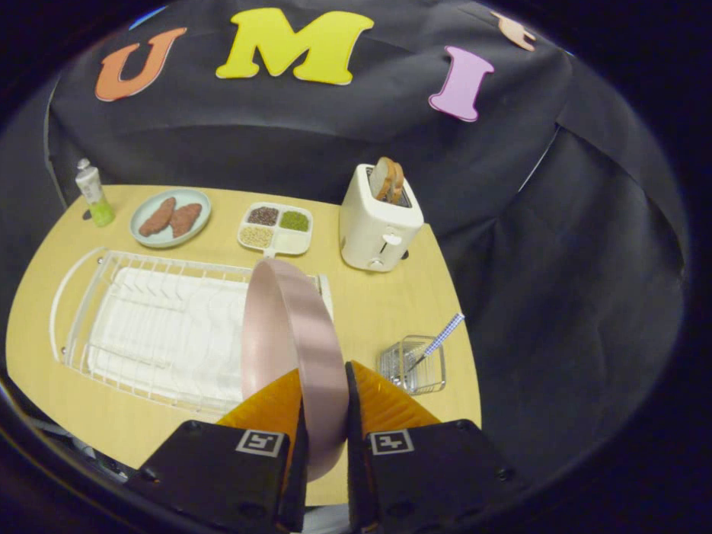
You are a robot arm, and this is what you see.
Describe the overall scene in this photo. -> A gripper with orange ribbed fingers holds a round pink dish above a light tabletop with a wire drying rack on it. Around the rack are a kitchen appliance, a plate of food, a divided tray, a bottle and a small wire basket. Behind the table hangs dark fabric decorated with large colorful letters.
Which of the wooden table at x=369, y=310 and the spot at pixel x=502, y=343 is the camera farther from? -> spot at pixel x=502, y=343
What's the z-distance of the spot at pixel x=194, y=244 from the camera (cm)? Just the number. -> 44.7
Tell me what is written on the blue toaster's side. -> The toaster is white rather than blue, and no writing is readable on its side.
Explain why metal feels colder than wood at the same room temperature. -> Metal conducts heat away from your skin faster than wood does.
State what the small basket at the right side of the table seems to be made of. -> Metal wire
